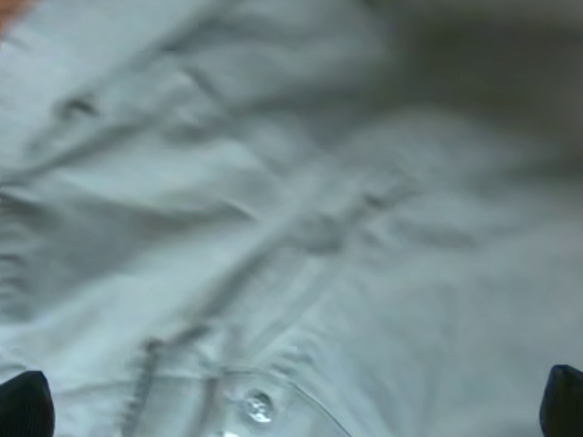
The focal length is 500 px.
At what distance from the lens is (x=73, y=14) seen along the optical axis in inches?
10.74

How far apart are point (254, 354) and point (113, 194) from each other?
0.378 feet

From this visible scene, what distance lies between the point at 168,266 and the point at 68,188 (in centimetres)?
7.2

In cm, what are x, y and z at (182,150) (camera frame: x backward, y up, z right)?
(-26.4, 3.6, -5.8)

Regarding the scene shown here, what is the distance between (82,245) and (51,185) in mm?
38

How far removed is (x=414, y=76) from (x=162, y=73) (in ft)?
0.427

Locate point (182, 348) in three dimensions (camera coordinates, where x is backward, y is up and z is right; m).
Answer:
(-0.267, -0.070, -0.059)

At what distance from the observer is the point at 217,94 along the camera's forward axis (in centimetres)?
26.0

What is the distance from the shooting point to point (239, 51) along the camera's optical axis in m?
0.258

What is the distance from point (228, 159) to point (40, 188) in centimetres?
11.1

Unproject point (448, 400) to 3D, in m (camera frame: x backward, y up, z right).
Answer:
(-0.245, -0.090, 0.078)

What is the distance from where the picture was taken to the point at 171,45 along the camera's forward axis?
264 mm

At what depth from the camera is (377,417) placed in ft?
0.822

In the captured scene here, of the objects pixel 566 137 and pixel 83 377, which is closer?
pixel 566 137

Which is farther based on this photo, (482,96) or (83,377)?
(83,377)

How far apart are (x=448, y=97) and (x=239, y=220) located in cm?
12.0

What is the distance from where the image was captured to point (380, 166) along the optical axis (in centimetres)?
24.7

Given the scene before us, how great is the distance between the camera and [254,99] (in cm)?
25.7

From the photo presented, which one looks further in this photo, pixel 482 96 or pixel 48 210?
pixel 48 210

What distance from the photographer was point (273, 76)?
255 millimetres

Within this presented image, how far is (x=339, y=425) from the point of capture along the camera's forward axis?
25.4 cm
